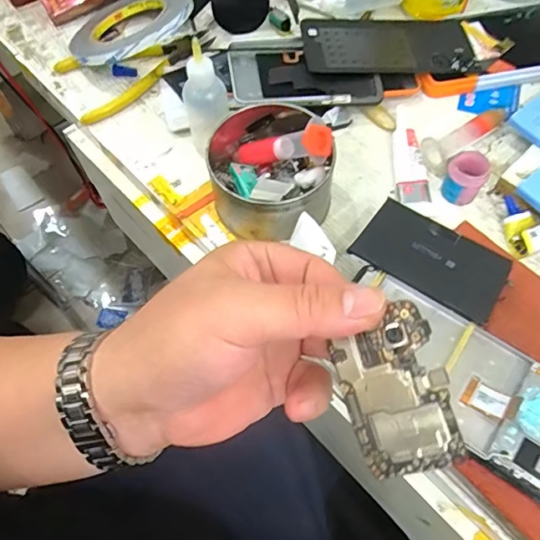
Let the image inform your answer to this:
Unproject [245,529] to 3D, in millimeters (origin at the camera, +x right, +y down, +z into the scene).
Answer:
(-22, 233, 437)

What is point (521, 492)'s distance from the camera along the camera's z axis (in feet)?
0.876

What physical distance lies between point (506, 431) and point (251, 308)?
0.599 ft

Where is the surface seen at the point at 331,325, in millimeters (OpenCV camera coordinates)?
(25, 23, 201)

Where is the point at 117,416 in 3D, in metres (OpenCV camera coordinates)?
(-0.070, 0.067, 0.223)

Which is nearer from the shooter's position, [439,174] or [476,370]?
[476,370]

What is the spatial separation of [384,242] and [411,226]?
0.087 feet

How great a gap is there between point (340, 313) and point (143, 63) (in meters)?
0.393

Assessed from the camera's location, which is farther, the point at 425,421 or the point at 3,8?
the point at 3,8

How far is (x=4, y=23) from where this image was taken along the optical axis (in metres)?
0.527

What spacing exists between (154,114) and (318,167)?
184 mm

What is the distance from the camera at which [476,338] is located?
306 mm

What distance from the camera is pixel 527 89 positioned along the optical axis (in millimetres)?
455

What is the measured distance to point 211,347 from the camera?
7.77 inches

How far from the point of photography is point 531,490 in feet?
0.872

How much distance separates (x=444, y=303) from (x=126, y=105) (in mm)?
338

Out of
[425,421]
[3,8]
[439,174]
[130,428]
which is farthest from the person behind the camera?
[3,8]

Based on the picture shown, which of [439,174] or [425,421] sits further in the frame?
[439,174]

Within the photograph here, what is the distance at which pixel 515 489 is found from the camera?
0.268 m

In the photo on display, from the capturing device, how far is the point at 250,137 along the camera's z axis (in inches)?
15.86

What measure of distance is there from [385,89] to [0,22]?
42.0 centimetres

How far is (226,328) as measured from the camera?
0.197m

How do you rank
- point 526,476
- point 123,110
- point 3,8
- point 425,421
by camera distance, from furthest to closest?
point 3,8
point 123,110
point 526,476
point 425,421
